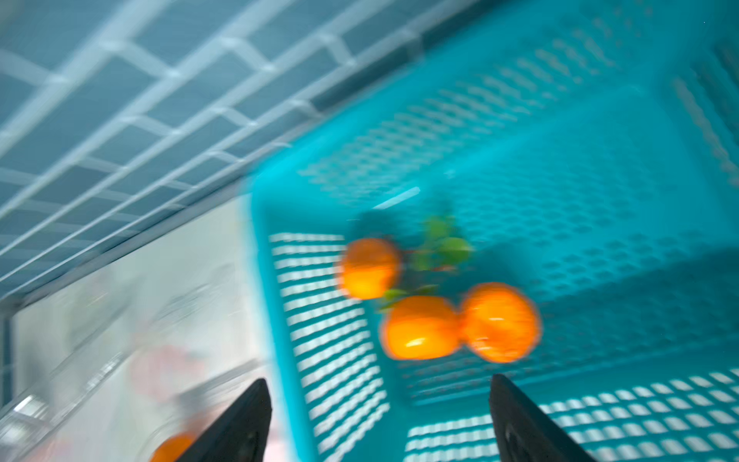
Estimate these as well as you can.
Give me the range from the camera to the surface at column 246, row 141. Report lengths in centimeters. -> 32.0 cm
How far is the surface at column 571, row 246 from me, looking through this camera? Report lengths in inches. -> 8.6 in
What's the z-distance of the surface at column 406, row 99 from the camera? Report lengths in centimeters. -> 18.4 cm
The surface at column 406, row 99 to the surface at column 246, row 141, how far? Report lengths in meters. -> 0.226 m
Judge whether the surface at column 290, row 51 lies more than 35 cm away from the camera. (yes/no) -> no
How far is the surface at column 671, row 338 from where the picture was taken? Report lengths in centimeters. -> 19.1 cm
